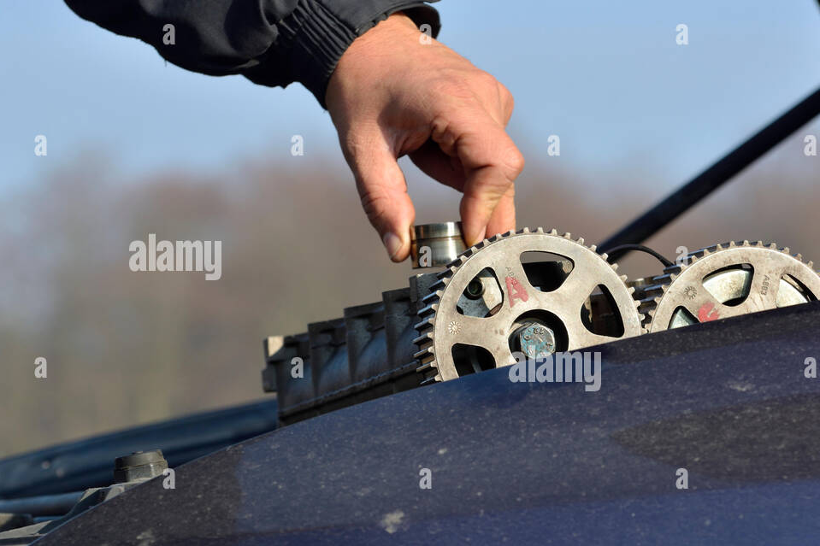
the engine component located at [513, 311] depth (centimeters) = 91.7
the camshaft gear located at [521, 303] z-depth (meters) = 0.918
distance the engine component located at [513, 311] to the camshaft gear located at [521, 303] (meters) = 0.006
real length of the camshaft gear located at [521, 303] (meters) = 0.116
